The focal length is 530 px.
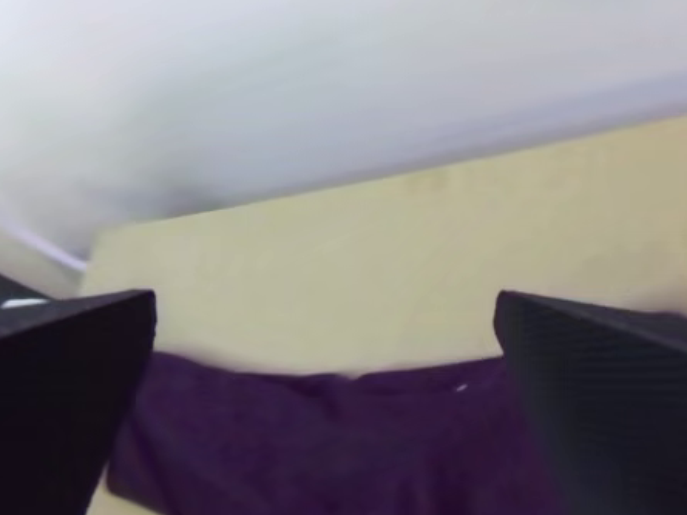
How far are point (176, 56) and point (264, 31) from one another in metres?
0.109

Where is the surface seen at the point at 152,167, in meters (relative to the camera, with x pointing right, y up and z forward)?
(-0.272, 0.122, 0.711)

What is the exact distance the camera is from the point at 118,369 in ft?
0.286

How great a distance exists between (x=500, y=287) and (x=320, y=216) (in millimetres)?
212

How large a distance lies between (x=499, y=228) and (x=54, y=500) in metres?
0.386

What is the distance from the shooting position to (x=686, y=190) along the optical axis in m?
0.323

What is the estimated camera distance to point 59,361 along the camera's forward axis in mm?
70

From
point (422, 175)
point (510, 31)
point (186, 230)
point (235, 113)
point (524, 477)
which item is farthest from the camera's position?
point (186, 230)

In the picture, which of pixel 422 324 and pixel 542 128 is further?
pixel 542 128

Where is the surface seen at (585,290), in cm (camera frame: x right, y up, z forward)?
(17.1, -2.8, 35.0)

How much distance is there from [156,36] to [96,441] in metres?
0.480

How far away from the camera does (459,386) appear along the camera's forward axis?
37.5 cm

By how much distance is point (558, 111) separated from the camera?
0.487 metres

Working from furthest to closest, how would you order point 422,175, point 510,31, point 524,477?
point 422,175 → point 510,31 → point 524,477

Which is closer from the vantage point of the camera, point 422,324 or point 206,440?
point 422,324

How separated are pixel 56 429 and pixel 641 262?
362 millimetres

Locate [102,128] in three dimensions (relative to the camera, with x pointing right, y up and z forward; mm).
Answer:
(-319, 162, 635)

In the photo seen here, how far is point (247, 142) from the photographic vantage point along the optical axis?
2.055 ft

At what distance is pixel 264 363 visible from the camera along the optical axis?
50.2 centimetres

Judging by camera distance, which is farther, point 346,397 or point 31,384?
point 346,397

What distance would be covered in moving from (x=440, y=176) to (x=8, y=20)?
0.482m

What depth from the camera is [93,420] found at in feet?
0.259

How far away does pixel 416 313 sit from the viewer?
42.8 centimetres
